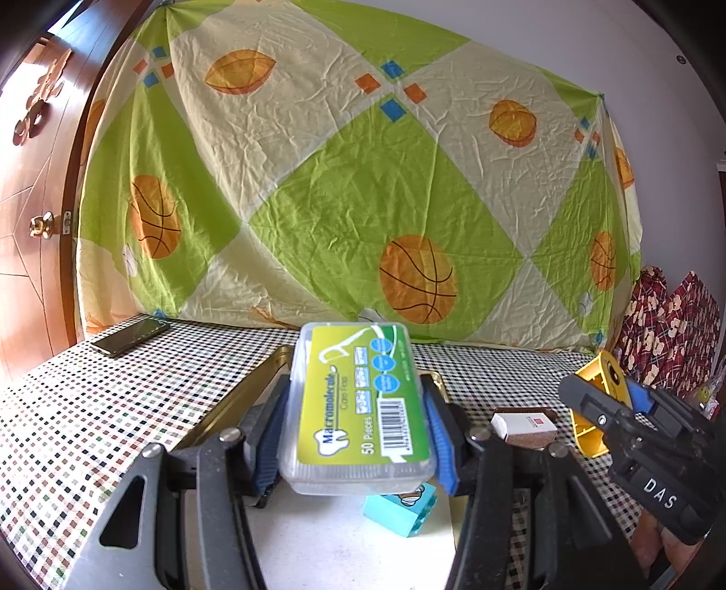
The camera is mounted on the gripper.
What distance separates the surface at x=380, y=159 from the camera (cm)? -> The camera is 42.1cm from the surface at x=380, y=159.
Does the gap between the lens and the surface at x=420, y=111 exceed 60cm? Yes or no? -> no
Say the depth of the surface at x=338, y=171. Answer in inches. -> Somewhere near 16.5in.
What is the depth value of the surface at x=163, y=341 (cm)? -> About 38.4cm from the camera.
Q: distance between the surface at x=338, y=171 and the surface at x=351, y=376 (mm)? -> That's roughly 406mm.
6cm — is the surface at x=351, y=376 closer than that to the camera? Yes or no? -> no
